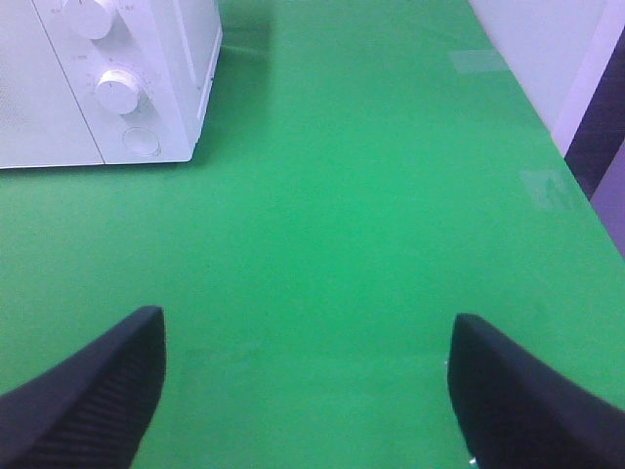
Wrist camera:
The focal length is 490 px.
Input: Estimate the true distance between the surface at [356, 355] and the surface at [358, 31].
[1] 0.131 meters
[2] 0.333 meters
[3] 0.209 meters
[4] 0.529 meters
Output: 4
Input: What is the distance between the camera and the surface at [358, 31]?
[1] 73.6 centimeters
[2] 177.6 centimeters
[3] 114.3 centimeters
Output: 1
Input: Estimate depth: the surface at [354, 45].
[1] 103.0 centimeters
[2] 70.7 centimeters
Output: 2
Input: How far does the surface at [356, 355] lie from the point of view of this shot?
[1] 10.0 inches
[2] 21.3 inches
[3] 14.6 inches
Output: 3
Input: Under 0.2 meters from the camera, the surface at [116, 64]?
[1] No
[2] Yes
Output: 1
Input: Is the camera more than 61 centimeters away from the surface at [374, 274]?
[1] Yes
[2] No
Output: 2
